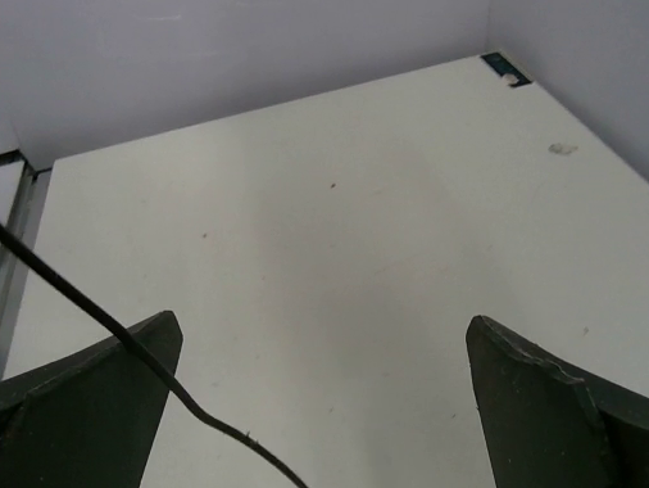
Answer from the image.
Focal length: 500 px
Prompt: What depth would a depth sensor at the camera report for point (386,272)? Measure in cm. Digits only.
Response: 51.1

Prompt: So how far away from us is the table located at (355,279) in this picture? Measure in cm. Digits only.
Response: 51.1

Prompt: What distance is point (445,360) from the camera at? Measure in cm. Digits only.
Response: 43.0

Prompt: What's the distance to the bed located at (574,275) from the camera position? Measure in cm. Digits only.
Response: not in view

